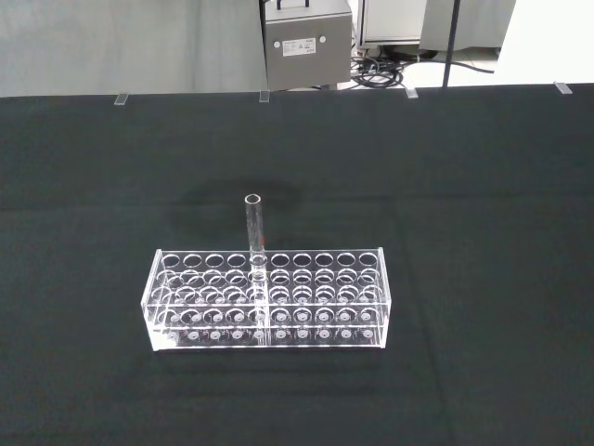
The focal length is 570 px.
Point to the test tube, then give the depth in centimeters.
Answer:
(254,232), 59.1 centimeters

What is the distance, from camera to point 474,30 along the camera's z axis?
248.3 centimetres

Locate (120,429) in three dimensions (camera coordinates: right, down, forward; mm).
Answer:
(-171, 196, 546)

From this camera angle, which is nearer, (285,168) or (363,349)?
(363,349)

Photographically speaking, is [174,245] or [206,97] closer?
[174,245]

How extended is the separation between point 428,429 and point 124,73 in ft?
5.67

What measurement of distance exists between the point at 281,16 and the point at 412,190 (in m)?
1.47

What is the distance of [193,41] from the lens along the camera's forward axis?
1.98 m

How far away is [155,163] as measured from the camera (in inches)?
34.98

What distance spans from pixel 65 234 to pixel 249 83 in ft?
4.93

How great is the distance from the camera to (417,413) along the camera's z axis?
55.8 cm

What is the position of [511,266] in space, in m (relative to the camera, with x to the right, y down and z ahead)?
(0.265, 0.053, 0.713)

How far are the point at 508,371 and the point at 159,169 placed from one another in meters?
0.57

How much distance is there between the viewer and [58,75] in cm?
187.0

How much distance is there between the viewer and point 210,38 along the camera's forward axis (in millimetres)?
2001

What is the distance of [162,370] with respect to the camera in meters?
0.60

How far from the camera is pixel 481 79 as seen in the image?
2.61 meters

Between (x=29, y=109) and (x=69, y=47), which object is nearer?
(x=29, y=109)
